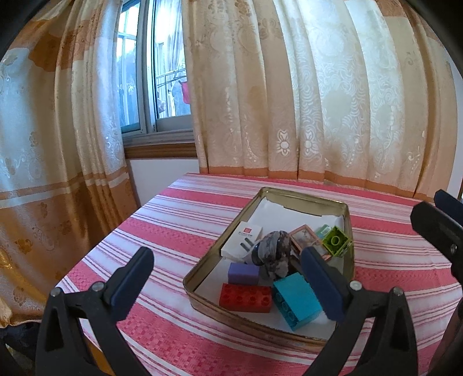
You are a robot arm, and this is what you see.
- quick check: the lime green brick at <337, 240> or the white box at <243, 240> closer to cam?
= lime green brick
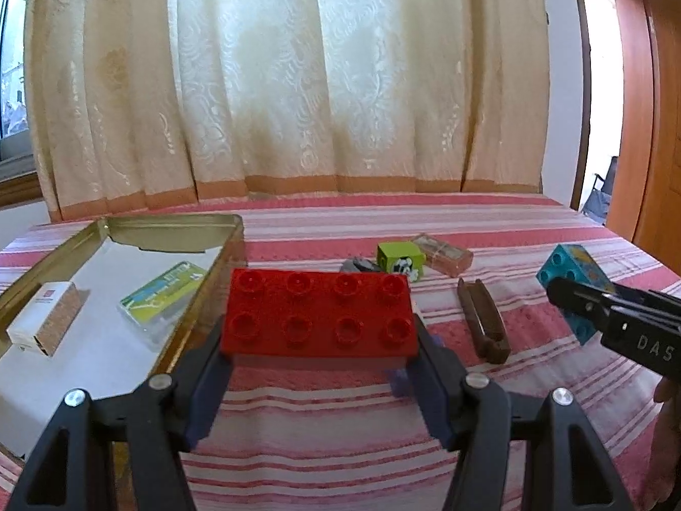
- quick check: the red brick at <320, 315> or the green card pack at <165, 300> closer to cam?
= red brick
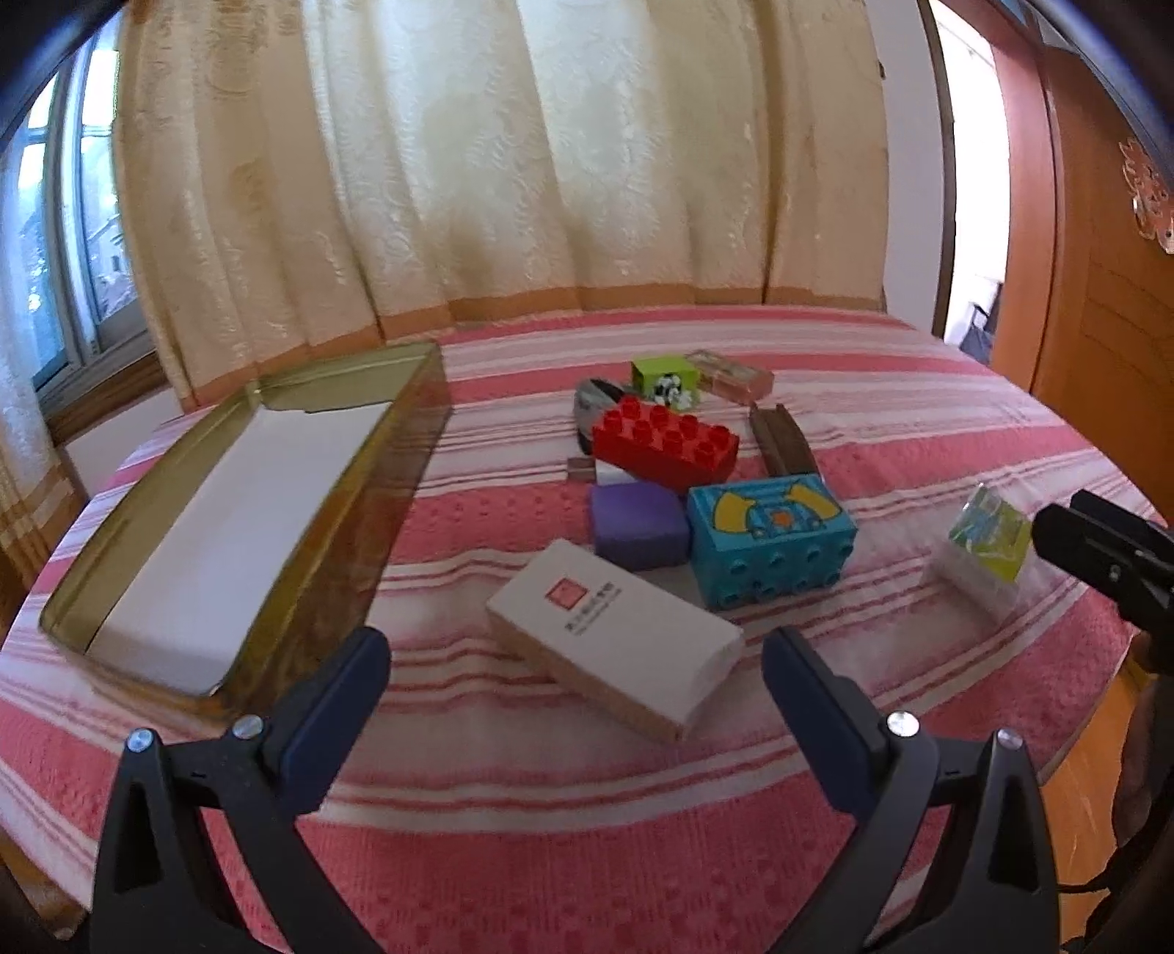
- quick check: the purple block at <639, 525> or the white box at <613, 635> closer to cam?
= white box
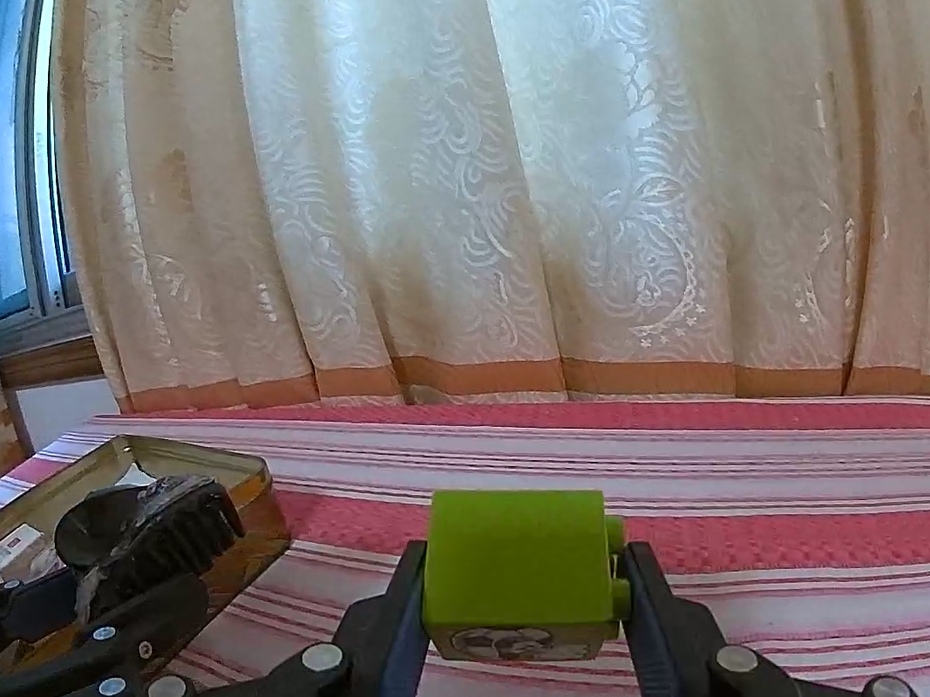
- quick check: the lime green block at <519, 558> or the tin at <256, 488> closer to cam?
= lime green block
